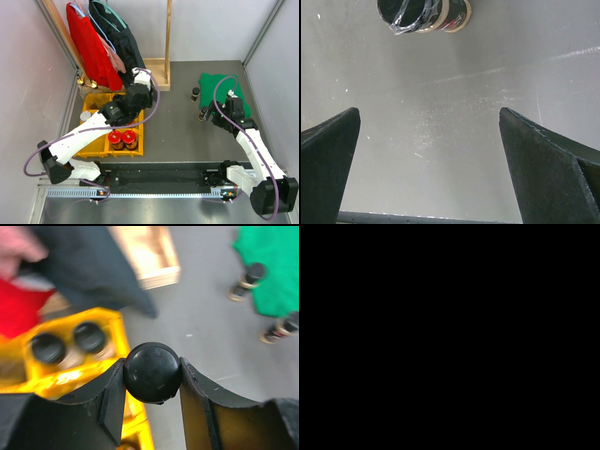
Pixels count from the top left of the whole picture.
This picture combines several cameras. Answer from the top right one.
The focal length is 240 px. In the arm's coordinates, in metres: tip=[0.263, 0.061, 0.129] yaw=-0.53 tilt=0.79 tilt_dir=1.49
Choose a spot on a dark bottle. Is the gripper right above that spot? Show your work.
Dark bottle: at (418, 0)
Going straight down, the gripper lands at: (475, 81)
Offset right in the picture: about -0.011 m
Offset up in the picture: about 0.069 m
Picture right, in the arm's axes = (cos(yaw), sin(yaw)) = (cos(-0.53), sin(-0.53)) = (0.863, -0.506)
Picture up, in the arm's axes = (-sin(yaw), cos(yaw)) = (0.506, 0.863)
Move = offset right * picture right + offset up * picture up = -0.011 * (0.863, -0.506) + 0.069 * (0.506, 0.863) = (0.025, 0.065) m
New position = tip + move = (0.263, 0.061) + (0.025, 0.065) = (0.288, 0.126) m
Distance to move = sqrt(0.025^2 + 0.065^2) = 0.070 m
Lined up (within 0.02 m)? 0.070 >= 0.02, so no
